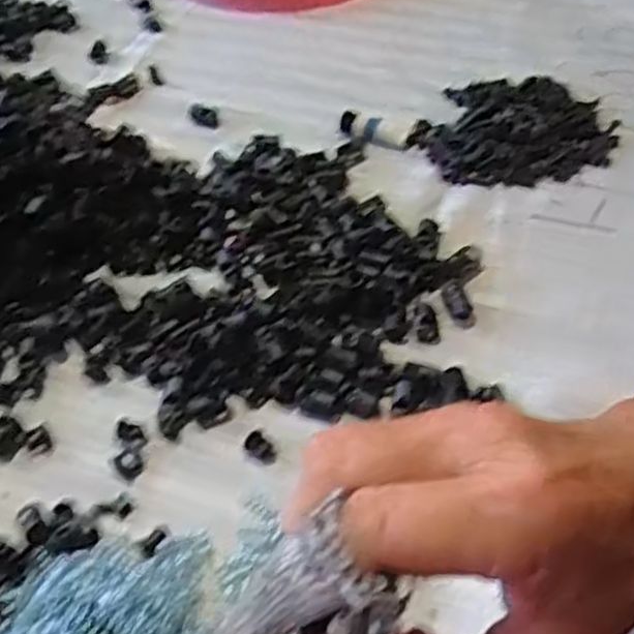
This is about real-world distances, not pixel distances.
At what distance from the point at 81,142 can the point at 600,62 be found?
1.132 feet

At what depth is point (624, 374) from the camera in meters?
0.36

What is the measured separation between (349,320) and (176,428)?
10.2 cm

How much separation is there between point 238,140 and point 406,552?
1.279ft

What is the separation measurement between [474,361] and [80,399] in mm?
201

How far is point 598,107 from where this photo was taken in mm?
488

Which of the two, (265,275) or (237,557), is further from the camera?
(265,275)

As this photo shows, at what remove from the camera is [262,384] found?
39.6 centimetres

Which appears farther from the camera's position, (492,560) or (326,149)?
(326,149)

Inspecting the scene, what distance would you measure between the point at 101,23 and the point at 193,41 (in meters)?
0.08

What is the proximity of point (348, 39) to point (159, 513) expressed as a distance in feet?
1.26

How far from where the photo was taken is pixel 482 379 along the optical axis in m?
0.38

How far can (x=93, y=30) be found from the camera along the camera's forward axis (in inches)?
24.92

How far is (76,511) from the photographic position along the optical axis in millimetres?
364

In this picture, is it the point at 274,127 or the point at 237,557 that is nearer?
the point at 237,557

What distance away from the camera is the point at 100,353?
0.42 metres

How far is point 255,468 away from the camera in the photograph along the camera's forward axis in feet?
1.22

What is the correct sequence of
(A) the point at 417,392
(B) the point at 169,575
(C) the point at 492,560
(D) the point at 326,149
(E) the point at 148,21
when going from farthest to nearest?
1. (E) the point at 148,21
2. (D) the point at 326,149
3. (A) the point at 417,392
4. (B) the point at 169,575
5. (C) the point at 492,560

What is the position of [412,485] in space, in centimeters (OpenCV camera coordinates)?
(2.4, 4.2, 19.3)

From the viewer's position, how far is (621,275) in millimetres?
411

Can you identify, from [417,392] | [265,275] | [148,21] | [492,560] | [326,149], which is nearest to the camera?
[492,560]

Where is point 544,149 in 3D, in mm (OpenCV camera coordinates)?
(140, -103, 469)

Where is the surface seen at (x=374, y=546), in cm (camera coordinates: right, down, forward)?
(1.4, 5.4, 18.4)
